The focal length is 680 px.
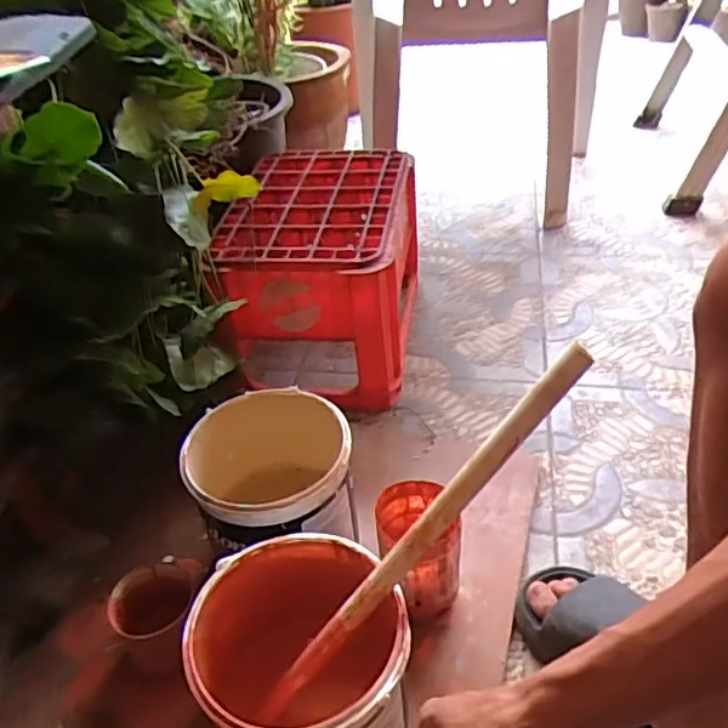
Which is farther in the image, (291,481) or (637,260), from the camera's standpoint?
(637,260)

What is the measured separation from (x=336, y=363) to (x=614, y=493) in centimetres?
46.8

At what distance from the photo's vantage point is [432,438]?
973mm

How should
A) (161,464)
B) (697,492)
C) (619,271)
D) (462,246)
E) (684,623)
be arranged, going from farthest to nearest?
(462,246) > (619,271) > (161,464) > (697,492) > (684,623)

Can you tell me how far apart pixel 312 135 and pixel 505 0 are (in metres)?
0.462

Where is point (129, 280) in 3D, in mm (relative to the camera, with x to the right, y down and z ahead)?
(-266, -94, 773)

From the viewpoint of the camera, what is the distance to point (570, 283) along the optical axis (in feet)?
4.114

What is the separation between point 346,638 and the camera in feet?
1.888

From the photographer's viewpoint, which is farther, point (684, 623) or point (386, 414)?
point (386, 414)

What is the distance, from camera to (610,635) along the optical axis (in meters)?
0.403

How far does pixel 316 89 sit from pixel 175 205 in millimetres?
813

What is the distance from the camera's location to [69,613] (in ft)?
2.562

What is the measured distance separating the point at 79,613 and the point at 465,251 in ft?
3.125

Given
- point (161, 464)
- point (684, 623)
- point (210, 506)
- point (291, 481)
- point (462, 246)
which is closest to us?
point (684, 623)

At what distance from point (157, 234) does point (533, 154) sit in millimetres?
1057

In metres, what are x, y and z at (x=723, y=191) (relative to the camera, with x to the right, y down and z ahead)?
(0.792, -0.381, 1.501)

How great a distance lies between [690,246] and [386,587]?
104.5cm

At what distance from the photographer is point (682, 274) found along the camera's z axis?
1237 millimetres

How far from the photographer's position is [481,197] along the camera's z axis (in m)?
1.661

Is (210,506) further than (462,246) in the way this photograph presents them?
No

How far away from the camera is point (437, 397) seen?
104.6cm

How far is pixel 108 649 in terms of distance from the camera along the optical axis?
0.746m

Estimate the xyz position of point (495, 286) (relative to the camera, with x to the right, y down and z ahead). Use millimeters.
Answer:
(244, -143, 1262)
